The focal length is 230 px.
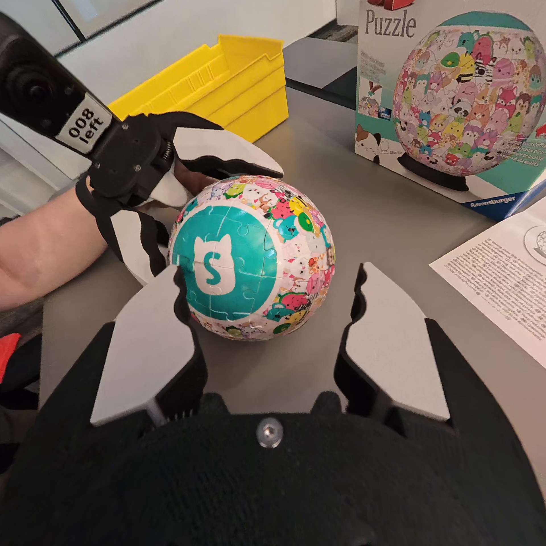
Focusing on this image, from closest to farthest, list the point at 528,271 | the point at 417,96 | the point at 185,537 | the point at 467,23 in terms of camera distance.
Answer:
the point at 185,537 → the point at 467,23 → the point at 528,271 → the point at 417,96

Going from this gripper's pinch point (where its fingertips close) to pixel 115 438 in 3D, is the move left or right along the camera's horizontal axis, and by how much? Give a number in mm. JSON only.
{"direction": "left", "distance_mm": 35}

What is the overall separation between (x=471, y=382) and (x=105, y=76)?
115.44 inches

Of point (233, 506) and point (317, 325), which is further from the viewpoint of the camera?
point (317, 325)

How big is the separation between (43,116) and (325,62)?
0.558 metres

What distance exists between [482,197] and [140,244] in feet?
1.006

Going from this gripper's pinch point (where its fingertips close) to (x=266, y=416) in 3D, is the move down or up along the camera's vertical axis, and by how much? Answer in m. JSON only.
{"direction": "down", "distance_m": 0.040}

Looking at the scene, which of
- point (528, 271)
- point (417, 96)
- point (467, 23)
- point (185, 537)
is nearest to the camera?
point (185, 537)

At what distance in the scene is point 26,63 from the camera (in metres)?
0.122

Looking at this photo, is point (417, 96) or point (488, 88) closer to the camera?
point (488, 88)

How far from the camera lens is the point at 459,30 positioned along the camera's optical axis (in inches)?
6.36

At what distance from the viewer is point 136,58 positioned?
77.87 inches

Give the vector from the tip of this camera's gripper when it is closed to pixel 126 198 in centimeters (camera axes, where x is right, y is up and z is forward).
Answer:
(-12.0, 5.4, 4.4)

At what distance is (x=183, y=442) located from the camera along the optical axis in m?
0.049

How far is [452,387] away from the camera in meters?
0.063

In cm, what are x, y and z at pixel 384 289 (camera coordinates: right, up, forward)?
(4.9, -0.7, 10.0)

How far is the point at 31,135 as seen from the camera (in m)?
1.890

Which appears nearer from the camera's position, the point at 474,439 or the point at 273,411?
the point at 474,439

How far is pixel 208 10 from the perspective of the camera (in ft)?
6.646

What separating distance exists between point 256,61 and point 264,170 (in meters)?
0.271

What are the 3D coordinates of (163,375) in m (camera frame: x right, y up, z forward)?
(-0.031, -0.030, 0.066)

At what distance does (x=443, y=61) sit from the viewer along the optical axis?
18.0 cm

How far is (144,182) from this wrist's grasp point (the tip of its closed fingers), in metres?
0.131

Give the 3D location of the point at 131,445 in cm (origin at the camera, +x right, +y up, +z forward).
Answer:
(-3.0, -3.6, 4.8)

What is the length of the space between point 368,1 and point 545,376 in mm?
323

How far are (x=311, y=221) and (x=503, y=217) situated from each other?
204 mm

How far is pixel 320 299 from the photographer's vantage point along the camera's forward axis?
153mm
